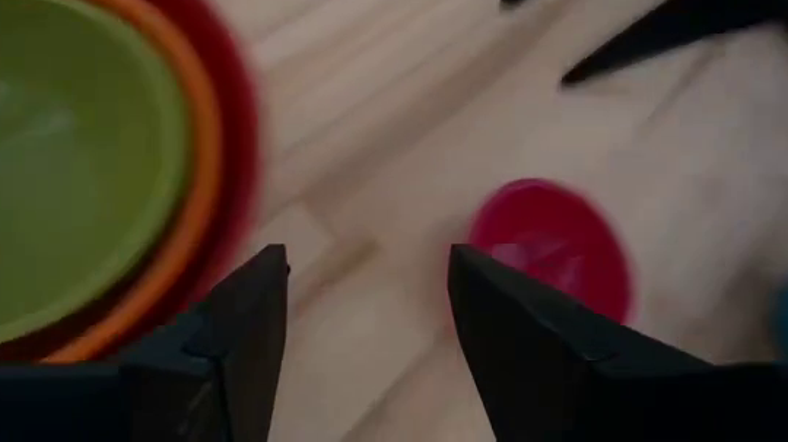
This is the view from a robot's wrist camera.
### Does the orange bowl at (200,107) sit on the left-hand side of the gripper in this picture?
yep

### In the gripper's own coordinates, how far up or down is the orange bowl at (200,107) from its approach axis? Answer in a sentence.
Go 0.008 m up.

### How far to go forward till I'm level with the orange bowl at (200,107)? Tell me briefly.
0.151 m.

